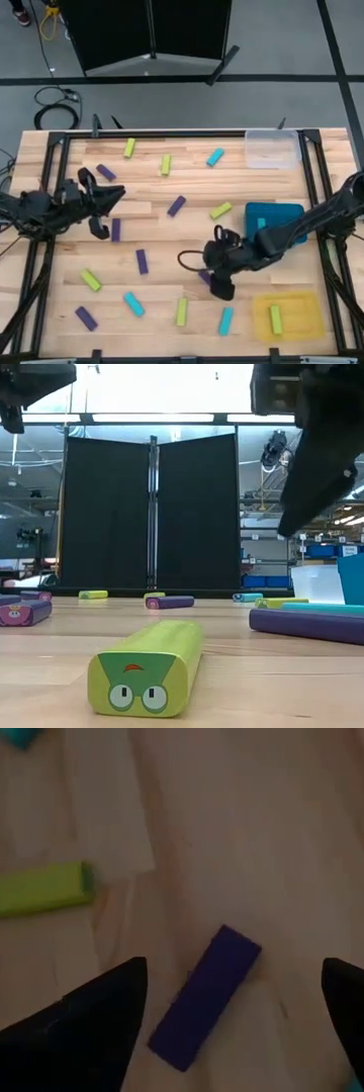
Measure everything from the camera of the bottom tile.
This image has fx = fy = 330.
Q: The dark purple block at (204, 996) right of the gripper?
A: nope
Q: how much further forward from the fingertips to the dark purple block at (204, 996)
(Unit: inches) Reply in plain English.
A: Depth-wise, along the approach, the dark purple block at (204, 996) lies in front of the fingers by 2 inches.
